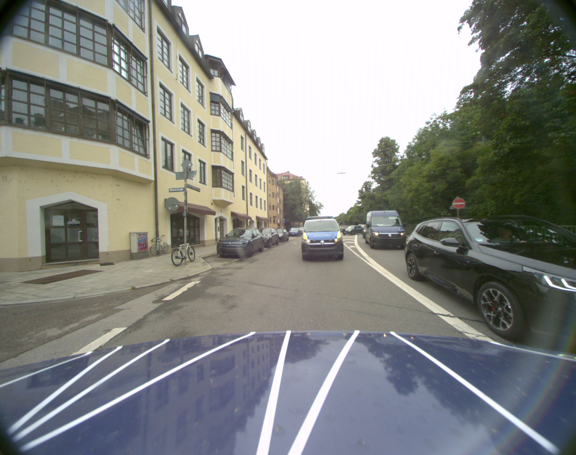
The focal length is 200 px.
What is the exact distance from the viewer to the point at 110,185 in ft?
28.8

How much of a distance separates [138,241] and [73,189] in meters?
3.06

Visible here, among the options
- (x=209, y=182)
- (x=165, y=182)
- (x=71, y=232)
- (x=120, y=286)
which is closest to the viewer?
(x=120, y=286)

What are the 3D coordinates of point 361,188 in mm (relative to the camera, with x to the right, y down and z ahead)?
(24669, -14161, 68847)

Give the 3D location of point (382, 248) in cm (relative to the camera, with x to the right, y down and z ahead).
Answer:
(652, 129, 1415)

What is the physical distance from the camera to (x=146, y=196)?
10.7 meters

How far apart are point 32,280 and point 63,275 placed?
2.27 ft

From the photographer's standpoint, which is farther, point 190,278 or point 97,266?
point 97,266

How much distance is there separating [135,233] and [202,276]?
5.21 metres

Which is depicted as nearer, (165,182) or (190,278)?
(190,278)

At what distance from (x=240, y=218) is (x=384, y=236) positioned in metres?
15.1

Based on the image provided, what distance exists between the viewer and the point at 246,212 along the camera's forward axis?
26.8 metres

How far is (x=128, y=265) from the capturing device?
9088 millimetres

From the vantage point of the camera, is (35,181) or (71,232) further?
(71,232)

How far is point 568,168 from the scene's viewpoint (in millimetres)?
11024

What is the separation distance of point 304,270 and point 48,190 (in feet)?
33.4

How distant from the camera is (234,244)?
10.7m

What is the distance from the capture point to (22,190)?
730cm

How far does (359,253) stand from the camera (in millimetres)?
11786

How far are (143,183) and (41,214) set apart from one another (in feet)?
12.2

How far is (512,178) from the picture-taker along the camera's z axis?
39.3 feet

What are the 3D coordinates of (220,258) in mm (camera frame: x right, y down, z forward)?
(-3889, 1619, 11400)

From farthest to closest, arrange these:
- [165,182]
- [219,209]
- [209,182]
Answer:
[219,209] > [209,182] > [165,182]
